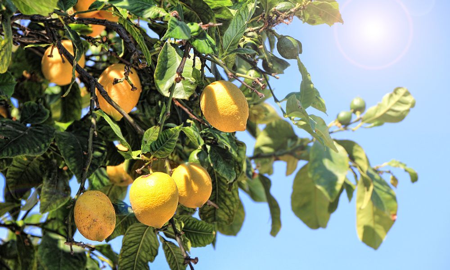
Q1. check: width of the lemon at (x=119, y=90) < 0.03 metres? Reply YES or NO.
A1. NO.

